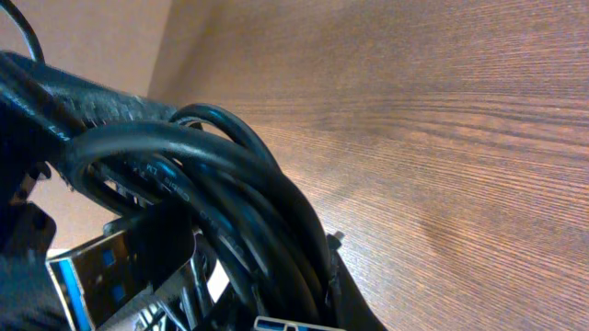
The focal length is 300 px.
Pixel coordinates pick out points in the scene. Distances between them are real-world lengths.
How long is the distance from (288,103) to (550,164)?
27.0 cm

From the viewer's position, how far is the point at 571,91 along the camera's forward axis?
0.619 feet

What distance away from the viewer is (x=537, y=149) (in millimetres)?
195

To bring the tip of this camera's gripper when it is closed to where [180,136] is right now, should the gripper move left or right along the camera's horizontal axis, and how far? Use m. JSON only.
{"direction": "left", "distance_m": 0.028}

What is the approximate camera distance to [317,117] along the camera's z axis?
1.127ft

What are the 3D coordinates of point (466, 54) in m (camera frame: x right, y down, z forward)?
(0.140, -0.088, 0.239)

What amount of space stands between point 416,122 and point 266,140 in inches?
7.93

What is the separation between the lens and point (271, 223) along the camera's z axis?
0.079 meters

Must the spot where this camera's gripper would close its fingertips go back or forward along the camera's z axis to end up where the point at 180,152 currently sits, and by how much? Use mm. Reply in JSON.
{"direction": "back", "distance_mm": 19}

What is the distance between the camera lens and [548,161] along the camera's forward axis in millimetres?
190

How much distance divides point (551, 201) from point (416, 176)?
0.289 feet

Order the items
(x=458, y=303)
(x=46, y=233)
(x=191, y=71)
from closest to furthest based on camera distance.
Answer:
(x=46, y=233) → (x=458, y=303) → (x=191, y=71)

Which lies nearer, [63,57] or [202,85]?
[202,85]

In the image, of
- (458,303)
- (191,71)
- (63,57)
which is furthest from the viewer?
(63,57)

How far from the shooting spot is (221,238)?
0.080 meters

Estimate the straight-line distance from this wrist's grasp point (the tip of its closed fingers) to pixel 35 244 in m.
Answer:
0.109

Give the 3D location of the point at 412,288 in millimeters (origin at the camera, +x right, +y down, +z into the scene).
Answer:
(95, 98, 235)

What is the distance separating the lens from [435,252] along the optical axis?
0.747 feet

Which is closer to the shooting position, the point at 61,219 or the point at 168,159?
the point at 168,159

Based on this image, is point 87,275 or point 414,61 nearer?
point 87,275

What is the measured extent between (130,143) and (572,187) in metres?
0.237

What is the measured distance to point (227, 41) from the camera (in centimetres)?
53.8

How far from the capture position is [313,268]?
8.0 centimetres

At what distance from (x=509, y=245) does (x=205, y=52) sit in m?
0.582

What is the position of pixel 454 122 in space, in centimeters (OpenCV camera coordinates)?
(12.9, -3.3, 23.6)

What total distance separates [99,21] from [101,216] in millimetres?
496

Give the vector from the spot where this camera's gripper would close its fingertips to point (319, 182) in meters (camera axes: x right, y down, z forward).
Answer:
(0.030, -0.015, 0.228)
